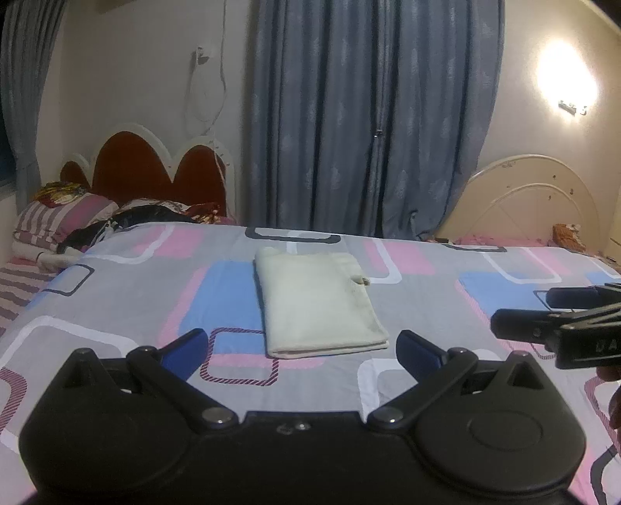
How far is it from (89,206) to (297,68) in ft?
4.287

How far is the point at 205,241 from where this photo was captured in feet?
2.238

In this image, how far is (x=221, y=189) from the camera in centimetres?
155.0

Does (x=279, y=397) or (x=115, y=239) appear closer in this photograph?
(x=279, y=397)

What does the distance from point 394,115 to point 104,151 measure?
174.6 cm

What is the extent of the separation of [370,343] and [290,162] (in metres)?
1.221

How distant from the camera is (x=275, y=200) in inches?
60.24

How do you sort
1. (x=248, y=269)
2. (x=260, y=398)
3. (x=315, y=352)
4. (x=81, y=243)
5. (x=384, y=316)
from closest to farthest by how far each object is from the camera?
(x=260, y=398) → (x=315, y=352) → (x=384, y=316) → (x=248, y=269) → (x=81, y=243)

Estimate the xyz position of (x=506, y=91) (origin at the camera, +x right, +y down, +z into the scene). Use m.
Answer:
(1.263, -1.073, 1.219)

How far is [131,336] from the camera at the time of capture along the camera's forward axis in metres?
0.378

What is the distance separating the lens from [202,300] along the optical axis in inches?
19.07

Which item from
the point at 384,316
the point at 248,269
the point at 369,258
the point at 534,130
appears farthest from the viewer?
the point at 534,130

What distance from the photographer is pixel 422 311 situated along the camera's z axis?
49.6cm

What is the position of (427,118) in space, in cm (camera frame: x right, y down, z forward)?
(65.9, -77.3, 129.7)

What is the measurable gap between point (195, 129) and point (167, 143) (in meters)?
0.191

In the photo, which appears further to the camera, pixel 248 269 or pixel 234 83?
pixel 234 83

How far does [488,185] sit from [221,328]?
175.3cm

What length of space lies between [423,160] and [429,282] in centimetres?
106.1

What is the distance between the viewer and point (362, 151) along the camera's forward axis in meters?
1.463

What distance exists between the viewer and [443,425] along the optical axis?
0.053 m

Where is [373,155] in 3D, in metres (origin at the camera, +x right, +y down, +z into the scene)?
(0.375, -0.582, 1.446)

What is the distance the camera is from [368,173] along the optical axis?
1501 millimetres

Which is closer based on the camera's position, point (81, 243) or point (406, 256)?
point (406, 256)
